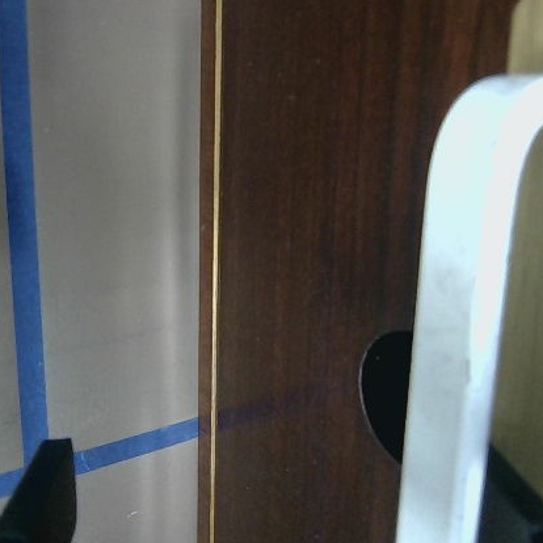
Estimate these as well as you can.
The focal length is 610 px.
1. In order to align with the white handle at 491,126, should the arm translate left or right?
right
